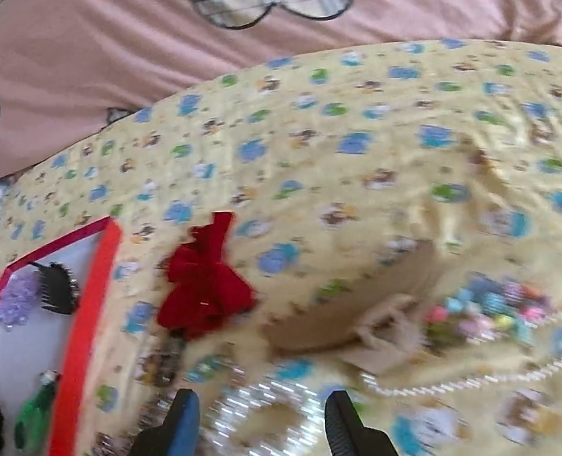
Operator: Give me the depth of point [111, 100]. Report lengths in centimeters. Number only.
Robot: 50.7
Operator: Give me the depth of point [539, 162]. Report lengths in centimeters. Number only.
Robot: 23.4
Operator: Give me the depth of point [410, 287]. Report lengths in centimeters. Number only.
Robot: 17.7
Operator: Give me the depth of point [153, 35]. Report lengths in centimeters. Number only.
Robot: 43.7
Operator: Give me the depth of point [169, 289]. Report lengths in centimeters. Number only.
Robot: 30.4
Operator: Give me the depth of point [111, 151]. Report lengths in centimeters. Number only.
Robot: 48.5
